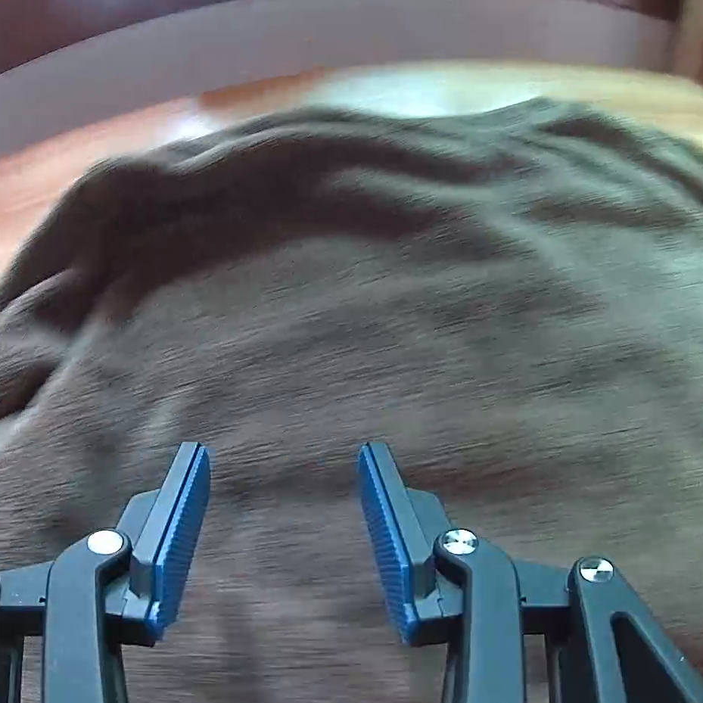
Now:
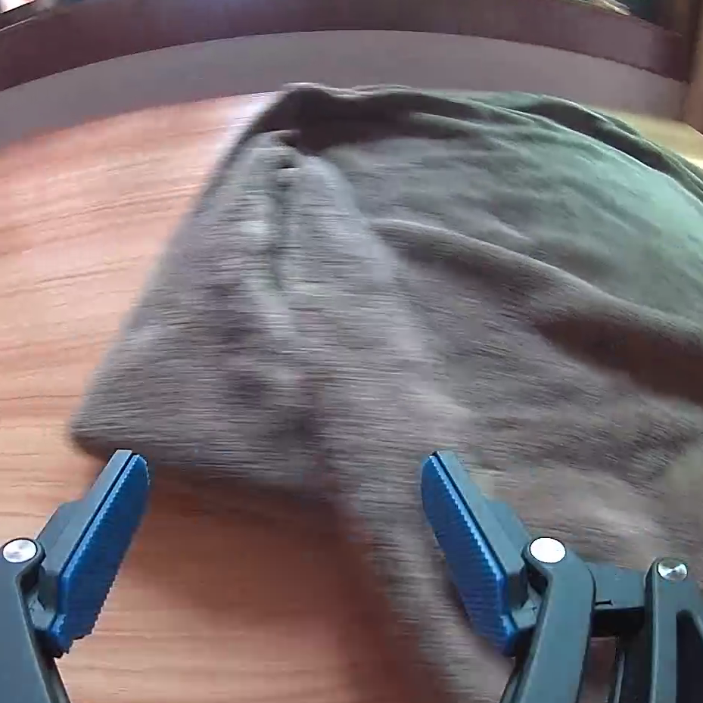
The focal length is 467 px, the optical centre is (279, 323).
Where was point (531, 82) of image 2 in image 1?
[481, 32]
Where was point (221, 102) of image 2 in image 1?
[75, 141]
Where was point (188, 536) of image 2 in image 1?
out of view
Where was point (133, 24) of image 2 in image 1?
out of view
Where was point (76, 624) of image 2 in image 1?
on the gripper
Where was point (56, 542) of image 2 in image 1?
on the gripper
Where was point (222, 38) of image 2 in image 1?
[81, 41]
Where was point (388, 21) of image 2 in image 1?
out of view
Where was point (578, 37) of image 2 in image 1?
out of view
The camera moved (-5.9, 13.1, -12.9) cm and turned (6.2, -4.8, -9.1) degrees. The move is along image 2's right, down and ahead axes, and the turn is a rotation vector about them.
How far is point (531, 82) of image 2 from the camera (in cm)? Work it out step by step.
Same point in image 1: (481, 32)
Lens distortion: too large to triangulate
Estimated depth ~ 68.6 cm
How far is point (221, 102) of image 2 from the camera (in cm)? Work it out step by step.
Same point in image 1: (75, 141)
Lens distortion: too large to triangulate
Estimated depth ~ 55.6 cm
